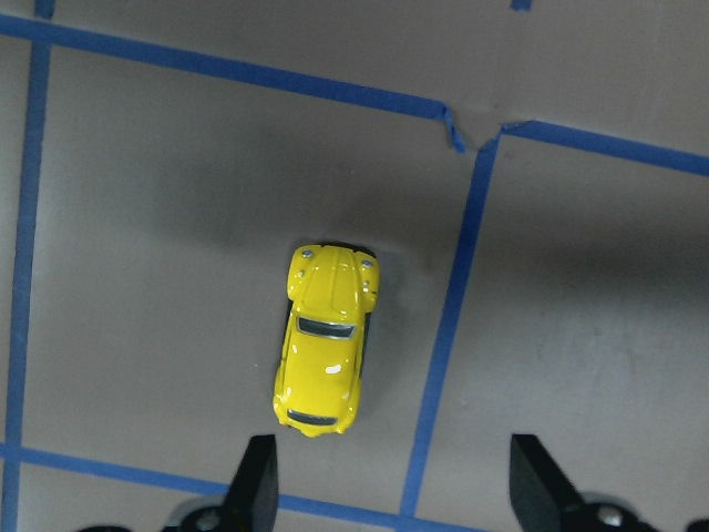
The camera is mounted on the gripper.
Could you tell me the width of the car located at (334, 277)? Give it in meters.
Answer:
0.043
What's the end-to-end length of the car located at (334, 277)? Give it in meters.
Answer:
0.105
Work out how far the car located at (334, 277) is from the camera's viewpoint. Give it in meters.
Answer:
0.261
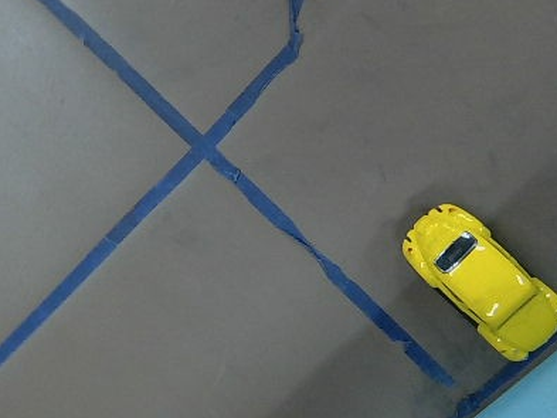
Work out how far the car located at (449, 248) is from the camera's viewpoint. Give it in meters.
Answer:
0.375
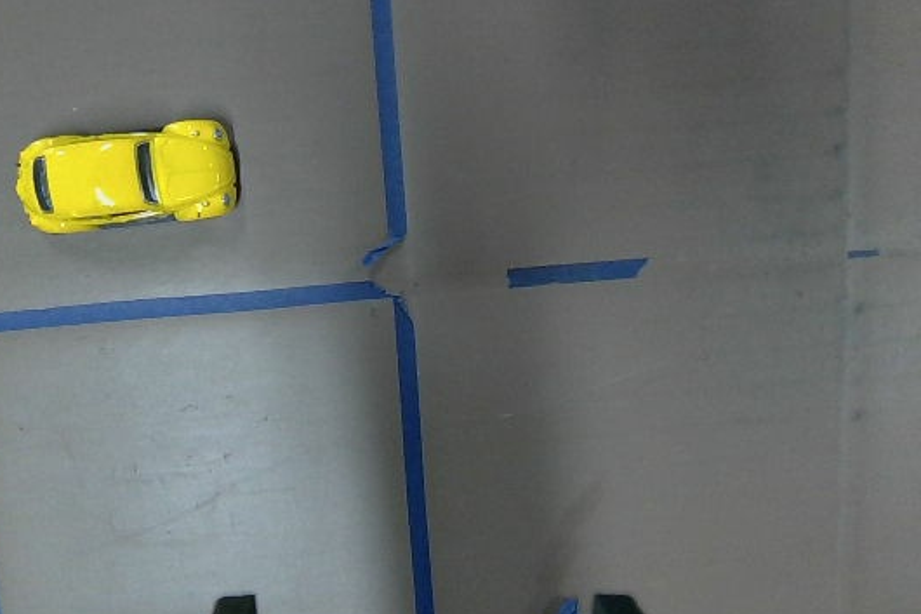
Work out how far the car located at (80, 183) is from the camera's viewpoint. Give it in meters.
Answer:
0.379
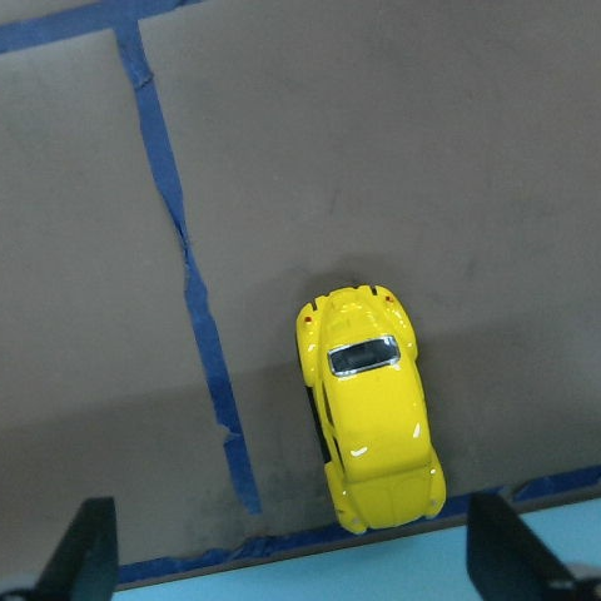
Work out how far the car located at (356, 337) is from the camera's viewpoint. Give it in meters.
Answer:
0.222
